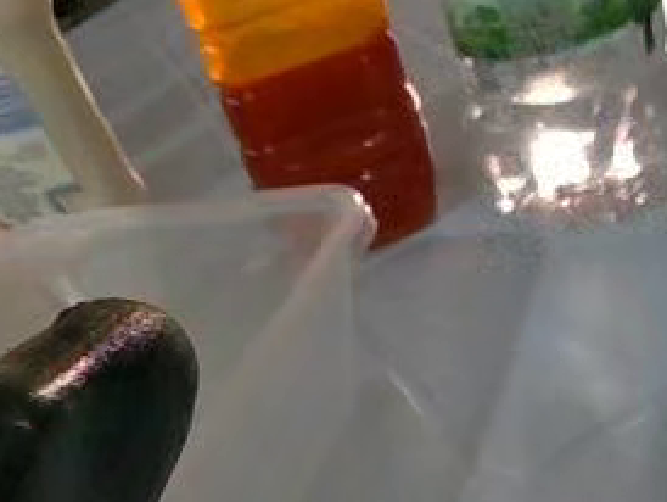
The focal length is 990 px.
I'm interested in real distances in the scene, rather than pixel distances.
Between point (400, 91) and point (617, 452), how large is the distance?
136 mm

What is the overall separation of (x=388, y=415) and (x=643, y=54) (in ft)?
0.375

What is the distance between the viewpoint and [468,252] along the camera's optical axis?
0.295 metres

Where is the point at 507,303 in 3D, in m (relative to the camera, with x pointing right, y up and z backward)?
(0.047, -0.014, -0.263)

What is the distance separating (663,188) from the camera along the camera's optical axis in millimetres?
273

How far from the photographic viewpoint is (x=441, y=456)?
20.9 centimetres

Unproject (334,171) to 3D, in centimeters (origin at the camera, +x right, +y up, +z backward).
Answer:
(0.1, 2.3, -30.0)

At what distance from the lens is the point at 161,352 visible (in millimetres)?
97

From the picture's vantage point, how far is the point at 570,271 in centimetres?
26.7

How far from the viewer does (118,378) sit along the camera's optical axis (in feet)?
0.286

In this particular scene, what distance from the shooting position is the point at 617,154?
0.266m

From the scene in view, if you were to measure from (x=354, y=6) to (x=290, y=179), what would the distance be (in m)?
0.054

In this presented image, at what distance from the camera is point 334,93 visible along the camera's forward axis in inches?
11.46

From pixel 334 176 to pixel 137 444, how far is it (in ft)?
0.705

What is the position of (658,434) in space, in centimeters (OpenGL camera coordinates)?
(6.6, -3.7, -19.5)

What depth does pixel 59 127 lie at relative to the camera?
341 mm

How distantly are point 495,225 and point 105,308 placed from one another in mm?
219
